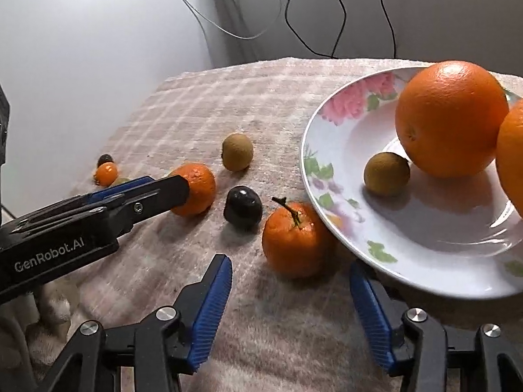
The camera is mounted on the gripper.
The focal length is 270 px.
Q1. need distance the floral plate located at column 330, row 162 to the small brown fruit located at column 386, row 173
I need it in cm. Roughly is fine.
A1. About 3 centimeters

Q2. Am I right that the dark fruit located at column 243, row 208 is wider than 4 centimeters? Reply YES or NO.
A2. NO

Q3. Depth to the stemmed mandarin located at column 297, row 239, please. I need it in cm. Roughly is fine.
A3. About 12 centimeters

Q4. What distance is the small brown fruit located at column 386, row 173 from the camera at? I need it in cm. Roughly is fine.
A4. About 13 centimeters

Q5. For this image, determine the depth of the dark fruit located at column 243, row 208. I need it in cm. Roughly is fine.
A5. About 16 centimeters

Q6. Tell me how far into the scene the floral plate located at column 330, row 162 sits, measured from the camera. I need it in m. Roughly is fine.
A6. About 0.15 meters

